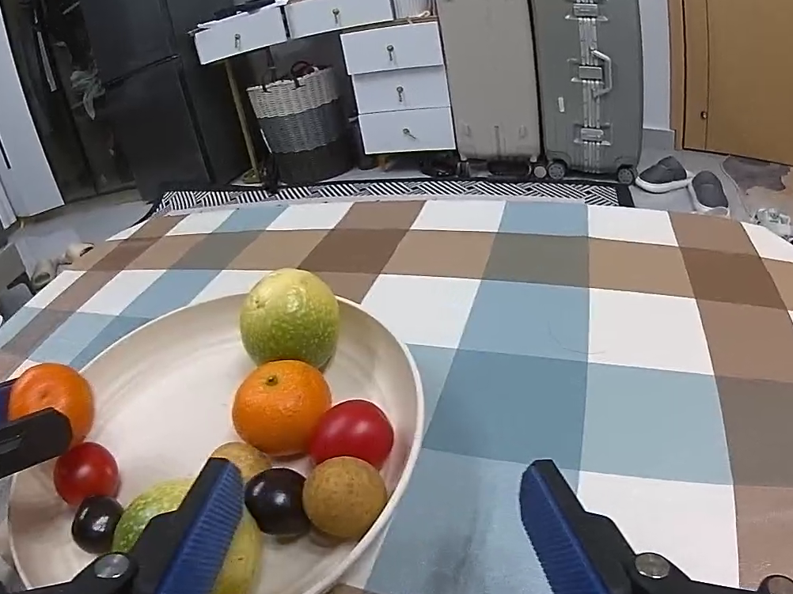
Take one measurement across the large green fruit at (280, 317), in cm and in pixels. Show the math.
Physical size ≈ 4.5 cm
Endpoints: (241, 315), (339, 320)
Apparent size = √((339 − 241)² + (320 − 315)²) = 98 px
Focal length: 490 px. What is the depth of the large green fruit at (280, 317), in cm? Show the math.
Depth = focal length × physical size ÷ apparent size = 490 × 4.5 ÷ 98 = 22.5 cm
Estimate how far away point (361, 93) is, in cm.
156.4
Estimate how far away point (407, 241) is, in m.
0.340
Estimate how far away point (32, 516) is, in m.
0.169
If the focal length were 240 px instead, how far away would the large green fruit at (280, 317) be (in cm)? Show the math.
Depth = focal length × physical size ÷ apparent size = 240 × 4.5 ÷ 98 = 11.0 cm
